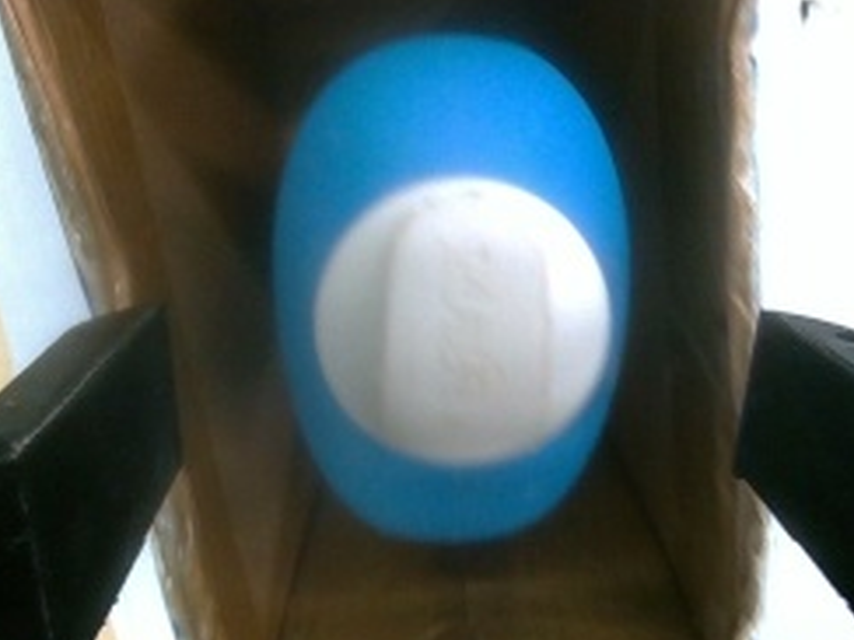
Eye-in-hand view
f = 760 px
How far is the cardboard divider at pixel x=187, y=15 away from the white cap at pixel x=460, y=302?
124 mm
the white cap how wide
32 mm
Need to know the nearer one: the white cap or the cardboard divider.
the white cap
